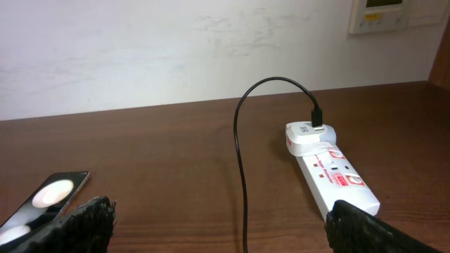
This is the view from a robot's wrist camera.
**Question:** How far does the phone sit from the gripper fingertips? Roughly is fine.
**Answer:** About 36 centimeters

